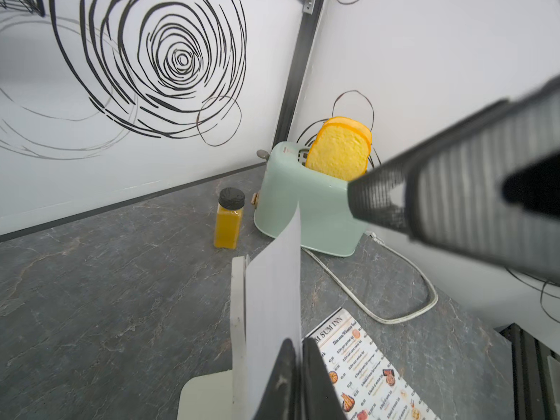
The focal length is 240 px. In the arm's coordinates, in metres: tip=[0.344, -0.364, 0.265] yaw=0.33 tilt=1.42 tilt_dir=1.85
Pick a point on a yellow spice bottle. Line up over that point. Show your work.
Yellow spice bottle: pixel (232, 197)
Going straight down, the gripper lands at: (298, 343)
Gap right in the image ≈ -0.069 m
Gap up in the image ≈ 0.287 m
Image right, in the arm's axes = (cos(yaw), sin(yaw)) = (cos(0.33), sin(0.33)) = (0.946, 0.324)
Image up, in the arm's axes = (-sin(yaw), cos(yaw)) = (-0.324, 0.946)
Move = gap right · image right + gap up · image up = -0.069 · (0.946, 0.324) + 0.287 · (-0.324, 0.946) = (-0.158, 0.249) m
New position = tip + move = (0.344, -0.364) + (-0.158, 0.249) = (0.186, -0.115) m
Distance to move = √((-0.158)² + 0.249²) = 0.295 m
Lined up before the move (within 0.02 m)? 0.295 ≥ 0.02, so no
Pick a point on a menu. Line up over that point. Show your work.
Menu: pixel (375, 395)
Going straight down, the gripper lands at: (298, 343)
Gap right in the image ≈ 0.193 m
Gap up in the image ≈ 0.081 m (measured in the arm's xy plane; from this camera angle, the point appears below the landing spot)
Image right, in the arm's axes = (cos(yaw), sin(yaw)) = (cos(0.33), sin(0.33)) = (0.946, 0.324)
Image up, in the arm's axes = (-sin(yaw), cos(yaw)) = (-0.324, 0.946)
Move = gap right · image right + gap up · image up = 0.193 · (0.946, 0.324) + 0.081 · (-0.324, 0.946) = (0.156, 0.139) m
New position = tip + move = (0.344, -0.364) + (0.156, 0.139) = (0.500, -0.225) m
Distance to move = √(0.156² + 0.139²) = 0.209 m
Lined up before the move (within 0.02 m)? 0.209 ≥ 0.02, so no
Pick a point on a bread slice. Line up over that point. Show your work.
Bread slice: pixel (339, 152)
Going straight down, the gripper lands at: (298, 343)
Gap right in the image ≈ 0.093 m
Gap up in the image ≈ 0.349 m
Image right, in the arm's axes = (cos(yaw), sin(yaw)) = (cos(0.33), sin(0.33)) = (0.946, 0.324)
Image up, in the arm's axes = (-sin(yaw), cos(yaw)) = (-0.324, 0.946)
Move = gap right · image right + gap up · image up = 0.093 · (0.946, 0.324) + 0.349 · (-0.324, 0.946) = (-0.025, 0.360) m
New position = tip + move = (0.344, -0.364) + (-0.025, 0.360) = (0.319, -0.004) m
Distance to move = √((-0.025)² + 0.360²) = 0.361 m
Lined up before the move (within 0.02 m)? 0.361 ≥ 0.02, so no
